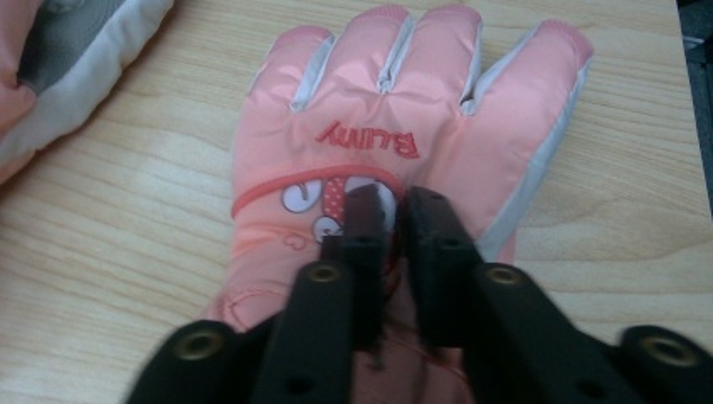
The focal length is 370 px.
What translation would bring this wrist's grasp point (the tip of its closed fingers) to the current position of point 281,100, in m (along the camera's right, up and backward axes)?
(-0.032, 0.039, -0.004)

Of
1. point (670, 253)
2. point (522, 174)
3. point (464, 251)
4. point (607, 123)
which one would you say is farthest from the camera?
point (607, 123)

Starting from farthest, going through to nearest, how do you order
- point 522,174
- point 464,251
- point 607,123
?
point 607,123, point 522,174, point 464,251

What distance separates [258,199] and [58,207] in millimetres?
86

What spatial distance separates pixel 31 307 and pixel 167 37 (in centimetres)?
12.2

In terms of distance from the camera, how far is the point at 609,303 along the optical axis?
12.4 centimetres

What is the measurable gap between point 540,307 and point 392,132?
0.214ft

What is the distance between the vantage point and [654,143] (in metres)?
0.151

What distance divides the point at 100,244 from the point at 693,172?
0.228m

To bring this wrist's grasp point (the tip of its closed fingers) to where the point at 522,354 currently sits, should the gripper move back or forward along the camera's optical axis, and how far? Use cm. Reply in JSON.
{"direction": "back", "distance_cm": 6.2}

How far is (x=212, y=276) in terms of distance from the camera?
0.124 m

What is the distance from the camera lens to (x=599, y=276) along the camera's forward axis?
0.128m

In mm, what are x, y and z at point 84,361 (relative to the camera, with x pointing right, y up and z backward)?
(-84, -50, -113)

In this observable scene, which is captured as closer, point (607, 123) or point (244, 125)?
point (244, 125)

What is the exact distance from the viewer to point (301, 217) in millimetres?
101

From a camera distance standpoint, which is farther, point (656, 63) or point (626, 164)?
point (656, 63)

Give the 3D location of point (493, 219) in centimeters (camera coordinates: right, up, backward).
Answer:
(3.9, -0.5, -10.3)

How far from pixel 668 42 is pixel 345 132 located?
0.578 feet

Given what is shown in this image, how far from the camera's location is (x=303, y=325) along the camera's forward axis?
0.187ft

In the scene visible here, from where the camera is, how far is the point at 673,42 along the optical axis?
0.576 feet

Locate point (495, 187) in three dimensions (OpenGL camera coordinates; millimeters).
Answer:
(40, 4, -104)

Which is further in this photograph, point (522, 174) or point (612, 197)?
point (612, 197)

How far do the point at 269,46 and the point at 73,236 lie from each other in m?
0.110

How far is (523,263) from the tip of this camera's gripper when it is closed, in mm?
56

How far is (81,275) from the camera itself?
0.405 feet

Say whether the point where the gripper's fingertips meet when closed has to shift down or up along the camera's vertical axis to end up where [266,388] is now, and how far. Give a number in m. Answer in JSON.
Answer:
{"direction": "down", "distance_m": 0.017}

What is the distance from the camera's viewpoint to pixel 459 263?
75mm
